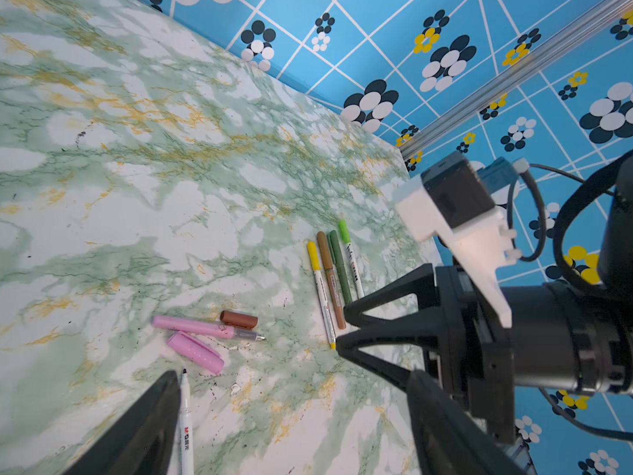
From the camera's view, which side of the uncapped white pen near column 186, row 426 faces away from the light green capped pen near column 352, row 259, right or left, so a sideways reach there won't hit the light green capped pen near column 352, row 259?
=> Left
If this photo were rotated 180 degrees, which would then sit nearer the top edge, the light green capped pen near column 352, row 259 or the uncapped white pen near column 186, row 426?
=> The uncapped white pen
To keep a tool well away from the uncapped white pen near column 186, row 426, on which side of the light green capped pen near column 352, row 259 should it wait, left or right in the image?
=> Right
